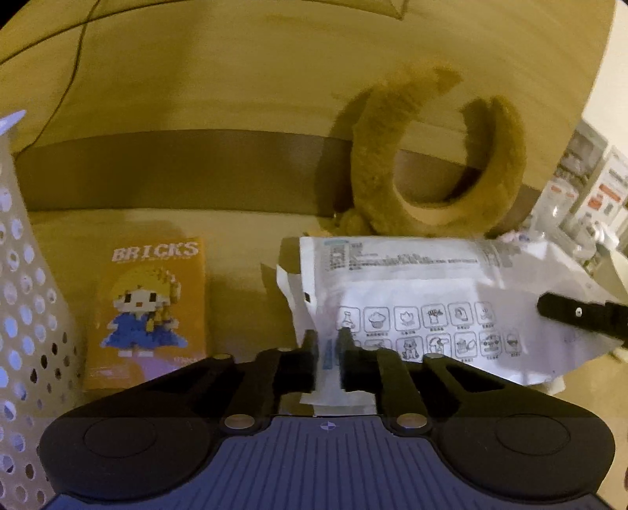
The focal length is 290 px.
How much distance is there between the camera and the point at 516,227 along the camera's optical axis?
1.117 ft

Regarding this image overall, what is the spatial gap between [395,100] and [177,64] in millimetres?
176

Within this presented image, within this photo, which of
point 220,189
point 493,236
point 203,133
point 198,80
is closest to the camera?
point 198,80

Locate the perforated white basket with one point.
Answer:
[28,314]

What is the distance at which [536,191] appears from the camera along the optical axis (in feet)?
0.979

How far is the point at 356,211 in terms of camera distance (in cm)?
26.2

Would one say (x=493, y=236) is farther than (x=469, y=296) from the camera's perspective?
Yes

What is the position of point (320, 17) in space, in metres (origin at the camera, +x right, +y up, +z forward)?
(-0.002, 0.185, 0.162)

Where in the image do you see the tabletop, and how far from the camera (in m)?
(243, 235), 0.273 m

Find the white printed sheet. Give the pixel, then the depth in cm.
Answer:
(432,298), 18.0 cm

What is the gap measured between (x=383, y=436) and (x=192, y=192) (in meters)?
0.276

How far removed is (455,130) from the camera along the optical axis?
240 millimetres

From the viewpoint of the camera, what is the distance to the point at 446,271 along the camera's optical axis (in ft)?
0.634

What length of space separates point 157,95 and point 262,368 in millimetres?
233

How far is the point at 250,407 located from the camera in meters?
0.065

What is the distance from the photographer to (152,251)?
18.1 centimetres

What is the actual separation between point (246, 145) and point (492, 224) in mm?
256

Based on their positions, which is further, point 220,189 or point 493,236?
point 493,236

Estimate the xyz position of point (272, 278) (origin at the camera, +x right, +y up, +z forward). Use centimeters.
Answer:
(-4.2, -1.2, 24.4)

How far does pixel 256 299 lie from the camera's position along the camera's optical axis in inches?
8.91
